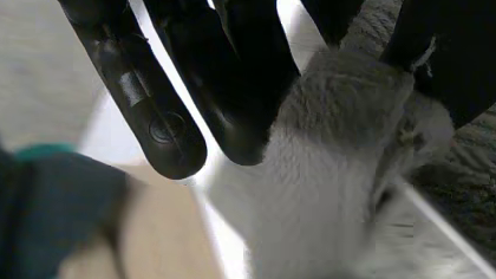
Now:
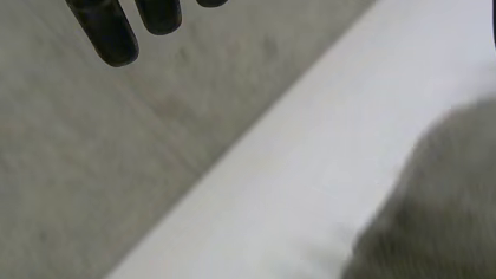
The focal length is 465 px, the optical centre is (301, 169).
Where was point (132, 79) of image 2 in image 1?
out of view
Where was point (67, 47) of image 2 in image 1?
out of view
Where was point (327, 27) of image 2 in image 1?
out of view
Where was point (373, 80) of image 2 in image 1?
out of view
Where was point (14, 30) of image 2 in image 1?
out of view
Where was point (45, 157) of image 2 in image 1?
out of view
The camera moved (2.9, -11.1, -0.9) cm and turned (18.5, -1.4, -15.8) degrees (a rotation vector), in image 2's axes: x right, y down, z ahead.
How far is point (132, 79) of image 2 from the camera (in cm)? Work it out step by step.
In image 1: out of view, so can't triangulate
Estimated depth ≈ 63.6 cm
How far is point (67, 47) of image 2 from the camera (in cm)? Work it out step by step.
In image 1: out of view, so can't triangulate
Estimated depth ≈ 59.4 cm
